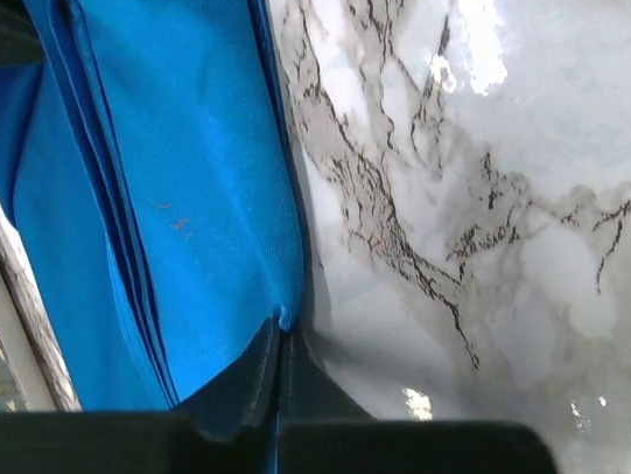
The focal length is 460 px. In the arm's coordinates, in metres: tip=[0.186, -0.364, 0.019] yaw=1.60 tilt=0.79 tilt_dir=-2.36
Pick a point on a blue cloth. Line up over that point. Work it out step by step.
Blue cloth: at (132, 153)
Where the gripper would land: (292, 332)
Gap right in the picture ≈ -0.061 m
Gap up in the picture ≈ 0.056 m
Picture right, in the arm's axes = (cos(yaw), sin(yaw)) = (cos(1.60), sin(1.60)) = (-0.029, 1.000)
Picture up, in the arm's axes = (-sin(yaw), cos(yaw)) = (-1.000, -0.029)
Move = gap right × picture right + gap up × picture up = -0.061 × (-0.029, 1.000) + 0.056 × (-1.000, -0.029) = (-0.054, -0.063) m
Target = tip + move = (0.186, -0.364) + (-0.054, -0.063) = (0.132, -0.427) m
Length of the move = √((-0.054)² + (-0.063)²) = 0.083 m
Lined up before the move (within 0.02 m)? 0.083 ≥ 0.02, so no
